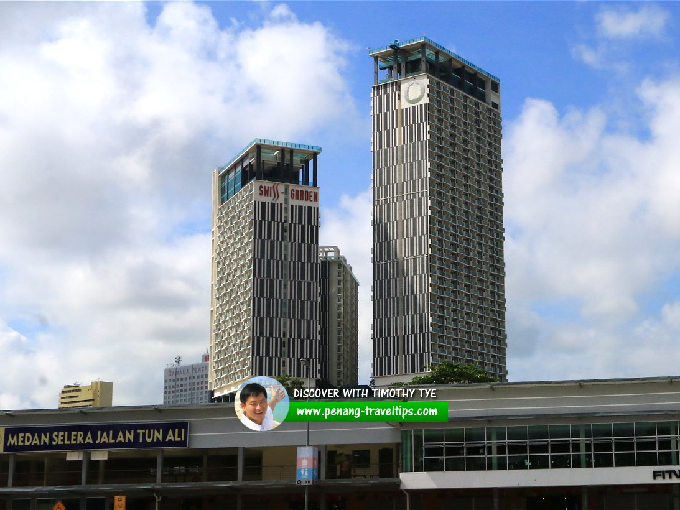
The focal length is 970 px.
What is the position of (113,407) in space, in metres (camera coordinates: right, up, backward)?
(-16.75, -11.30, -72.11)

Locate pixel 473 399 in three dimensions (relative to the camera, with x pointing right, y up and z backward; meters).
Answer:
(9.27, -10.03, -67.38)

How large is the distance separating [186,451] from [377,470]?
15.7 m

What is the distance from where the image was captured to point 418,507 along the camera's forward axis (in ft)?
226

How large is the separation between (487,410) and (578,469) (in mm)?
7157

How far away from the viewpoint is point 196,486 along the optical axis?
68.7 m

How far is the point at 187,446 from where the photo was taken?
71.0 metres

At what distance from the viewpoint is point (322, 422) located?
69.0m

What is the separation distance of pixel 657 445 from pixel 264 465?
2996cm

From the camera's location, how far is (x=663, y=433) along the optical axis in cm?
6386

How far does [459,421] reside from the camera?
6676 centimetres

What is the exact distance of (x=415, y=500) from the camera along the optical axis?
2720 inches

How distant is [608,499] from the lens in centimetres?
6563

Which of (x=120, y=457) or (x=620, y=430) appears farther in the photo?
(x=120, y=457)

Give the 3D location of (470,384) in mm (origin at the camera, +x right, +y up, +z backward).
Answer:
(9046, -8942, -67315)

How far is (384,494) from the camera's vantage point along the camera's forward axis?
2758 inches

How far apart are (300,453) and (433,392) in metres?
10.2

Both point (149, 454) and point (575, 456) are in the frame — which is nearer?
point (575, 456)

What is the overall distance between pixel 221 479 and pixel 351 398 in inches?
560

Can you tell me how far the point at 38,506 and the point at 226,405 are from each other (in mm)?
16641
